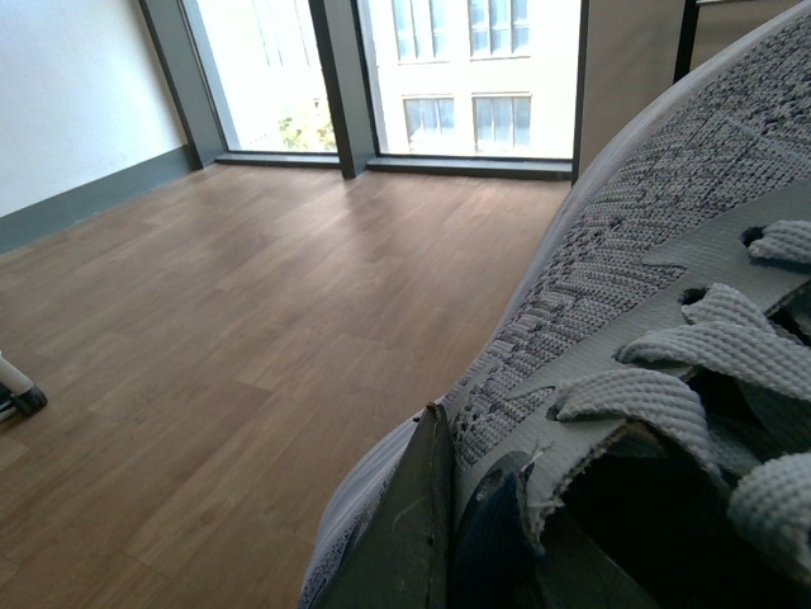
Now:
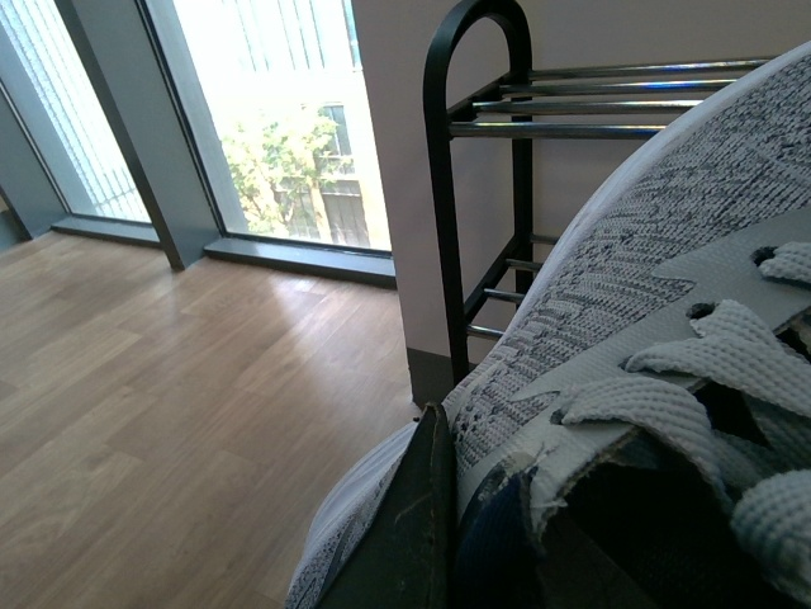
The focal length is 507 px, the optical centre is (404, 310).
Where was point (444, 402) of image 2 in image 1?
on the gripper
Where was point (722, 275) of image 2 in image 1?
moved
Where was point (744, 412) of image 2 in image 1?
on the gripper
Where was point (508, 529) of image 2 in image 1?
on the gripper
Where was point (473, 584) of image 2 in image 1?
on the gripper
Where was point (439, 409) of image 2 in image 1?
on the gripper
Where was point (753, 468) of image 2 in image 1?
on the gripper
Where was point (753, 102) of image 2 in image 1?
on the gripper
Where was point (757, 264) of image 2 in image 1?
on the gripper
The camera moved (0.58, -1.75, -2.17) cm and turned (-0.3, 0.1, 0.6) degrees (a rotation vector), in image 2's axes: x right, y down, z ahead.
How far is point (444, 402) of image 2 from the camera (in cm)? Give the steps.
Match in image 1: it moves with the camera, so can't triangulate
Estimated depth ≈ 9.7 cm
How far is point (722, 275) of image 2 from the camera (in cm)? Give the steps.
Match in image 1: it moved, so can't triangulate
Estimated depth ≈ 8.6 cm
